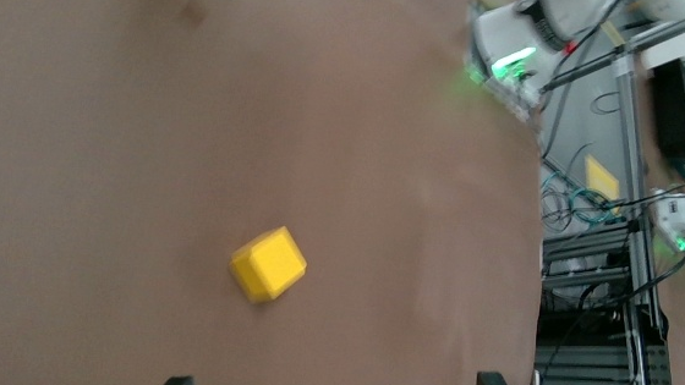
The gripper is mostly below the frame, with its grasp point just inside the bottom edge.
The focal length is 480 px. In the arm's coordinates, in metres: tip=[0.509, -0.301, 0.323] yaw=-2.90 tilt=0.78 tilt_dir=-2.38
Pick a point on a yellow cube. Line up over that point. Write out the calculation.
Yellow cube: pixel (268, 265)
Going straight down, the gripper lands at: (107, 356)
Error right in the picture ≈ 0.131 m
Error up in the picture ≈ 0.086 m
Picture right, in the arm's axes = (cos(yaw), sin(yaw)) = (cos(-2.90), sin(-2.90)) = (-0.971, -0.239)
Picture up, in the arm's axes = (-sin(yaw), cos(yaw)) = (0.239, -0.971)
Move = error right × picture right + error up × picture up = 0.131 × (-0.971, -0.239) + 0.086 × (0.239, -0.971) = (-0.107, -0.115) m
Target = tip + move = (0.509, -0.301) + (-0.107, -0.115) = (0.402, -0.416) m
Length of the move = √((-0.107)² + (-0.115)²) = 0.157 m
Lined up already (within 0.02 m)? 0.157 ≥ 0.02, so no
